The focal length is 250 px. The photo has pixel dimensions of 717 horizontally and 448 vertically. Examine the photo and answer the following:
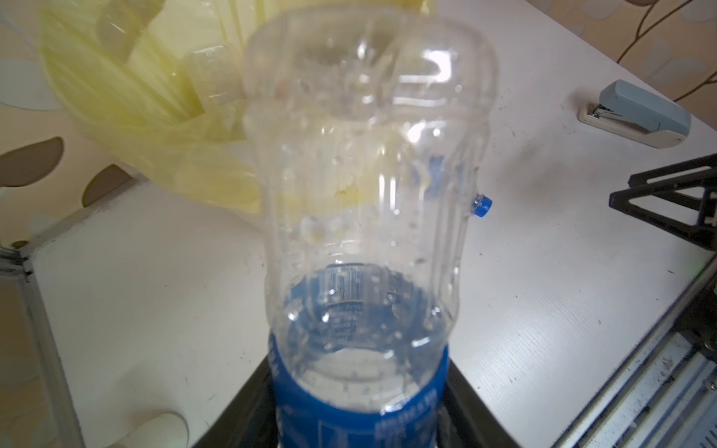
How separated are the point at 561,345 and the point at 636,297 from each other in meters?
0.14

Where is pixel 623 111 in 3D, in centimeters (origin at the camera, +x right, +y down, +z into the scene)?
(44.1, -17.3, 41.5)

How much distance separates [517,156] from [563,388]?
1.098 feet

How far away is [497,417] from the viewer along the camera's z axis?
0.33 meters

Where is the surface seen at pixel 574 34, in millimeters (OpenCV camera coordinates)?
(454, -371, 525)

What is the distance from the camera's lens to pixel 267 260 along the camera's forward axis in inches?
15.91

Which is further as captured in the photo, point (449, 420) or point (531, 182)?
point (531, 182)

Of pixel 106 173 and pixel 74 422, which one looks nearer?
pixel 74 422

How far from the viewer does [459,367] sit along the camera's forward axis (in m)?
0.35

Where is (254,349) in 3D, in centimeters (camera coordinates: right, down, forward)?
(-15.2, 17.3, 36.8)

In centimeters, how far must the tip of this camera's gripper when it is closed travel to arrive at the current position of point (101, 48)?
28.6

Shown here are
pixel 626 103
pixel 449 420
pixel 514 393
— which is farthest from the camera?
pixel 626 103

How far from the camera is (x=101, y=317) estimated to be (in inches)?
15.43

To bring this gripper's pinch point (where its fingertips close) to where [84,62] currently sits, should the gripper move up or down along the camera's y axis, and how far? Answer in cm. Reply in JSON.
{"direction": "up", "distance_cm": 15.8}

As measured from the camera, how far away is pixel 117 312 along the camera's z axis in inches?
15.47

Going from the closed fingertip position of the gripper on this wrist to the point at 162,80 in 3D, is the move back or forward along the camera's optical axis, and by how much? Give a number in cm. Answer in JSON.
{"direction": "forward", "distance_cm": 14.8}

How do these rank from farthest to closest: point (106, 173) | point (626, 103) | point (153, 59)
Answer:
point (106, 173)
point (626, 103)
point (153, 59)

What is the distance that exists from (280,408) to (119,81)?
26.7cm

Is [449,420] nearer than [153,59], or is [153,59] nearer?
[449,420]

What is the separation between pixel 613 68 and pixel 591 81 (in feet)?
0.19

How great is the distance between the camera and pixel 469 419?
63 millimetres

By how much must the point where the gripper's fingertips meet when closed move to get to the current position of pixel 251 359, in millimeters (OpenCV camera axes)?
(-155, 135, 269)

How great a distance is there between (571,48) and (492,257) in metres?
0.46

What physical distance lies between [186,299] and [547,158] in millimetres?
641

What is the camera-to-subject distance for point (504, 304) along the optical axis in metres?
0.37

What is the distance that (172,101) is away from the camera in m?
0.25

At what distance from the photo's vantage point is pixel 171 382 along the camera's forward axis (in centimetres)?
35.9
